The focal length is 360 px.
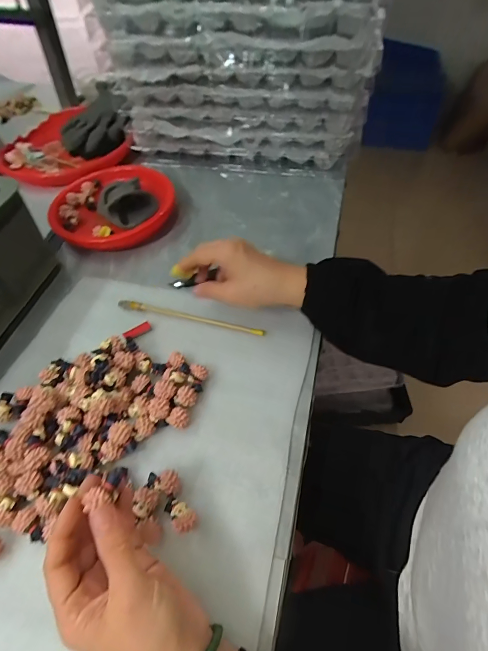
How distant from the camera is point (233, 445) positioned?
1.112 feet

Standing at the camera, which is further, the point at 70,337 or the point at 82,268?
the point at 82,268

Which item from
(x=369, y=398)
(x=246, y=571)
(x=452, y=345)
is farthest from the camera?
(x=369, y=398)

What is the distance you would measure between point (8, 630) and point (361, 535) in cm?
41.4

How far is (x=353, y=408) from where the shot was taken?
3.521 feet

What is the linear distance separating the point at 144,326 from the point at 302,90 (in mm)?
422

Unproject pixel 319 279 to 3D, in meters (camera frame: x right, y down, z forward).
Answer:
(0.075, -0.046, 0.356)

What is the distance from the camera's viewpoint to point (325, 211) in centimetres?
57.4

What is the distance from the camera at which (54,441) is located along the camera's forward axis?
335mm

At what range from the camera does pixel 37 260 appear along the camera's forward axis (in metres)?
0.46

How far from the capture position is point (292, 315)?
0.42 metres

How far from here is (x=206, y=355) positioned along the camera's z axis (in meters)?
0.40

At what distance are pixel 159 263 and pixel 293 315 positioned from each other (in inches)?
8.09

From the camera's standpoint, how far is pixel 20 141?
713 mm

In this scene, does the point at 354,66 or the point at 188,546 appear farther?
the point at 354,66

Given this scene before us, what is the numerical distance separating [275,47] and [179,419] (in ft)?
1.68

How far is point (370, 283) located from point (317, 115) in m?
0.35

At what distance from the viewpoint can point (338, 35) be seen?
1.548 ft

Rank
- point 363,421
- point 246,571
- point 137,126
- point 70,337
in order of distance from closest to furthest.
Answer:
point 246,571 < point 70,337 < point 137,126 < point 363,421

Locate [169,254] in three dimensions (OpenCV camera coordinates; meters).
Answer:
(-0.104, -0.098, 0.500)

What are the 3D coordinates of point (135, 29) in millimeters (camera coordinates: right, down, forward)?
(-154, -418, 507)

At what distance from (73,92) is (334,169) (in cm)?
63.4

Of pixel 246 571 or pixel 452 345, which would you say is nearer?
pixel 246 571
